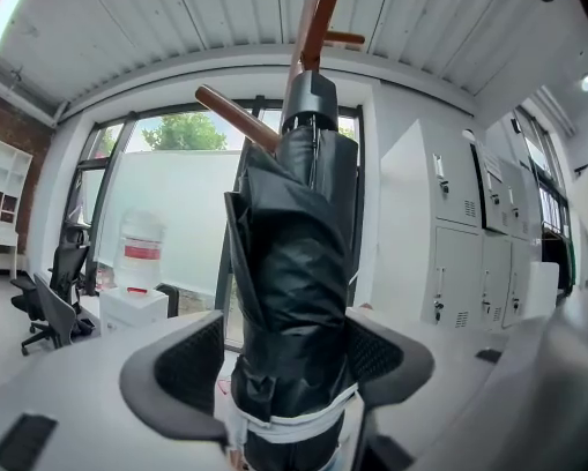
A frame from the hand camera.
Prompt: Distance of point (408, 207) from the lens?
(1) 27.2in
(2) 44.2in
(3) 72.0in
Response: 1

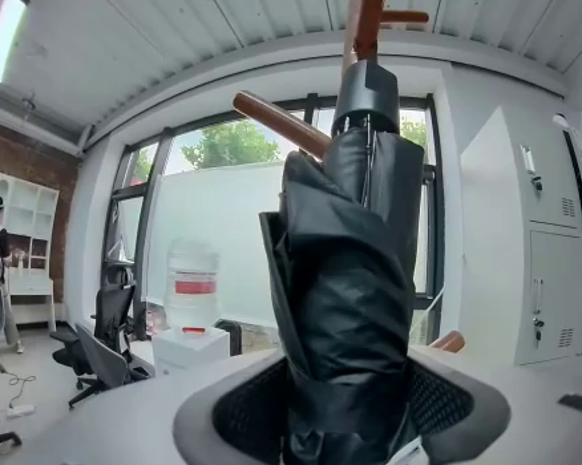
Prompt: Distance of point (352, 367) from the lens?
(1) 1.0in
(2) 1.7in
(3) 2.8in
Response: 3

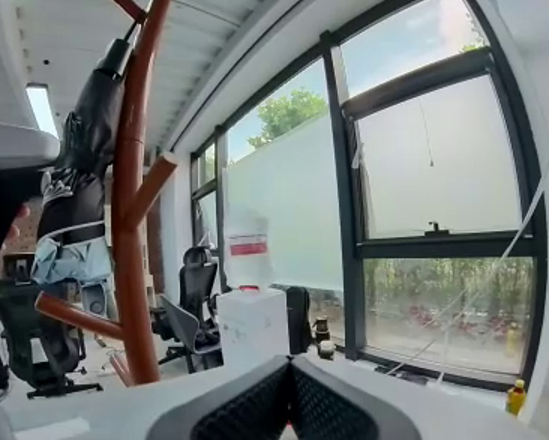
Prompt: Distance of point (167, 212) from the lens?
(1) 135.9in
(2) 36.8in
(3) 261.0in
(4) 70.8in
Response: 1

